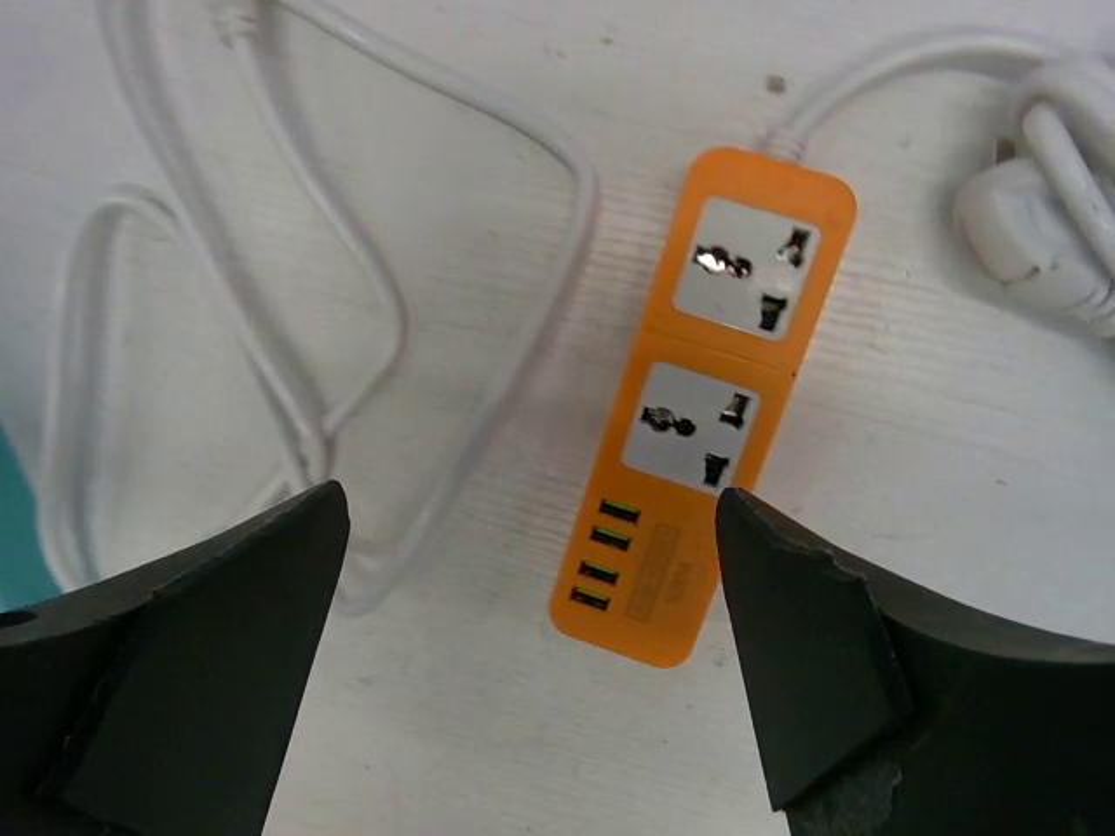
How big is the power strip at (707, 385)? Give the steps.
Actual size ≈ 15.5 cm
Edge pixels: (619, 651), (782, 162)
Apparent size = √((782 - 619)² + (651 - 162)²) = 515 px
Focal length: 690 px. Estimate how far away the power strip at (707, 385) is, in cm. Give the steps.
Depth = focal length · actual size / apparent size = 690 · 15.5 / 515 = 20.8 cm
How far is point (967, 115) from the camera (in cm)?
20.6
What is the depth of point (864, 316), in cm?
22.0
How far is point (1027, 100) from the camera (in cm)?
17.9
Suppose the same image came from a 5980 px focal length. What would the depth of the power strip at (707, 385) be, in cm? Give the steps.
Depth = focal length · actual size / apparent size = 5980 · 15.5 / 515 = 180.0 cm
